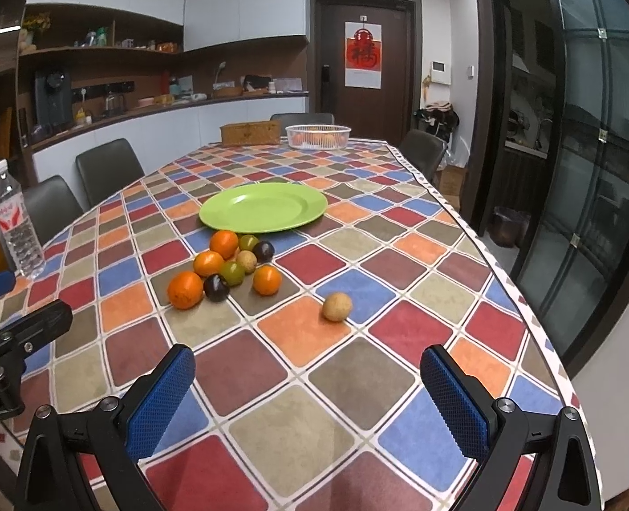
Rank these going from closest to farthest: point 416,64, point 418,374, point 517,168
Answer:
point 418,374
point 517,168
point 416,64

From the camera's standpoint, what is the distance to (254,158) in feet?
2.809

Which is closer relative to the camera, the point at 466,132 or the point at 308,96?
the point at 466,132

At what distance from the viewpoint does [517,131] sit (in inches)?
72.10

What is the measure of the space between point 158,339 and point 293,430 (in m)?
0.156

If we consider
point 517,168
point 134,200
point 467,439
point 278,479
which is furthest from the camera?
point 517,168

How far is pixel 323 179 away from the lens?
0.640 meters

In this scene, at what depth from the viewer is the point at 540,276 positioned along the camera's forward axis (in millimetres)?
1096

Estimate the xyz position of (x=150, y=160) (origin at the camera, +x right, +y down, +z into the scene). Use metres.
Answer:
(-1.001, -0.597, 1.399)

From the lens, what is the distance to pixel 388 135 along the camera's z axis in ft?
7.817

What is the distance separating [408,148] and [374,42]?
186.0 centimetres

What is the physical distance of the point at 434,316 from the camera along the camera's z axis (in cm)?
26.2

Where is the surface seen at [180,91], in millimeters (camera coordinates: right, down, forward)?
(-1234, -1536, 2000)

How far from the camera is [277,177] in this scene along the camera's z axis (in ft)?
2.166

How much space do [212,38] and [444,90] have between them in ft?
6.557

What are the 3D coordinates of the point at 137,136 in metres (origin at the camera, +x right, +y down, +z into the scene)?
(-1.014, -0.696, 1.236)

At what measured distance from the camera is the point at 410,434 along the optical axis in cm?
15.9

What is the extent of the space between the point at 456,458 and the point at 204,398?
0.197 meters

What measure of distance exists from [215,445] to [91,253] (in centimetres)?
40.6

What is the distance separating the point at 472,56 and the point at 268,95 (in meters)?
1.621

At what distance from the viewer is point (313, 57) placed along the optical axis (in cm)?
188.1

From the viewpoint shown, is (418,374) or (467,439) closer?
(467,439)

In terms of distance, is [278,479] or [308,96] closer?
[278,479]
